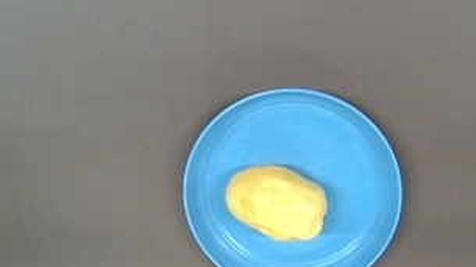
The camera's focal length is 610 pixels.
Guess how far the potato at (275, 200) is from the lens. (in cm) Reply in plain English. The z-distance from the camera to the potato at (275, 200) is 52.0 cm.
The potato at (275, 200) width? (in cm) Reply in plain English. Measured across, the potato at (275, 200) comes to 6.2 cm.
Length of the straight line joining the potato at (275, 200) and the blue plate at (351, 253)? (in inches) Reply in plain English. The segment joining the potato at (275, 200) and the blue plate at (351, 253) has a length of 3.9 in.
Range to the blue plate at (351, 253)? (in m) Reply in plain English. The estimated depth of the blue plate at (351, 253) from the camera is 0.570 m.
